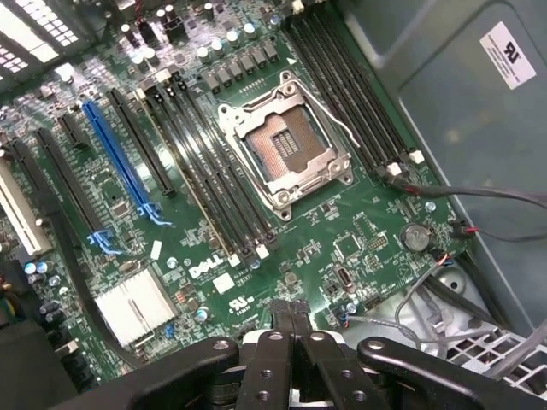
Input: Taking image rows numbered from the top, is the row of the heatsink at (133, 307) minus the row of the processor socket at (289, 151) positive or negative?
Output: Positive.
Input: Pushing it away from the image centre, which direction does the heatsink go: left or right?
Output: Left.
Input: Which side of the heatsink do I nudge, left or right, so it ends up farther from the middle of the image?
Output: Right.
